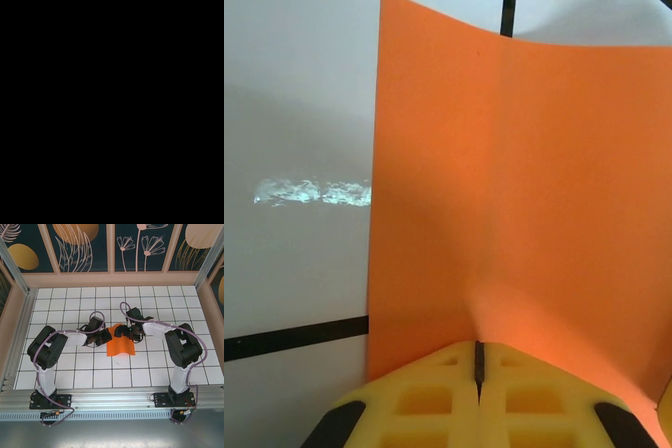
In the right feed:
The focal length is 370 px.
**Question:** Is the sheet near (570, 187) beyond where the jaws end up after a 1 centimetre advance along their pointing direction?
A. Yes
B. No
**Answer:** A

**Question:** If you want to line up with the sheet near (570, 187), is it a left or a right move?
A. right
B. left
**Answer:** A

